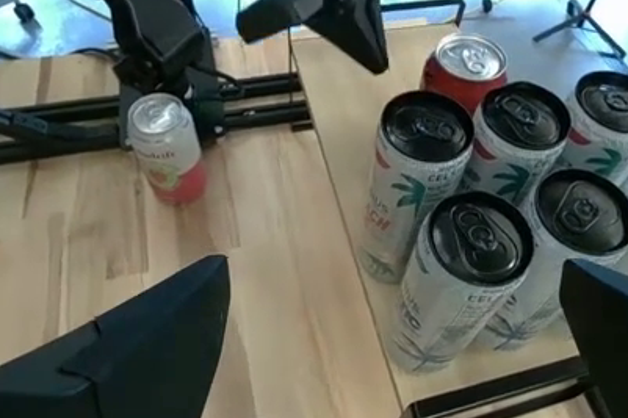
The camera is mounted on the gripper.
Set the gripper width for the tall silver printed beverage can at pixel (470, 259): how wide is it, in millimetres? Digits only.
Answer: 48
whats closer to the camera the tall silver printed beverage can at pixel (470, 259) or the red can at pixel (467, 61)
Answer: tall silver printed beverage can
